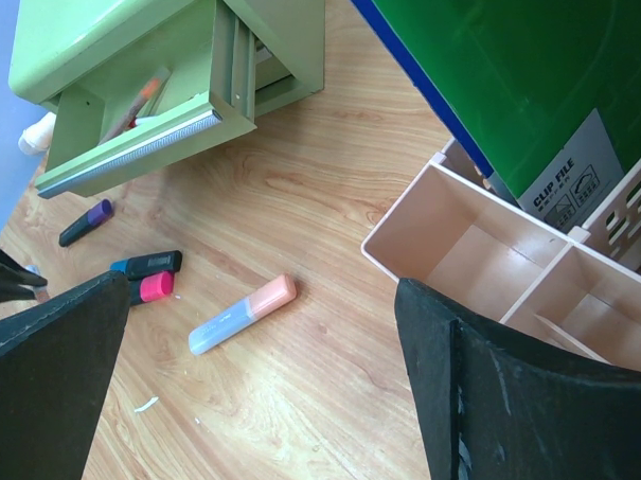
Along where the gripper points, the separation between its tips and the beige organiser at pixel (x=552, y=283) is 31 millimeters.
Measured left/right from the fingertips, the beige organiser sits 131 millimeters to the right.
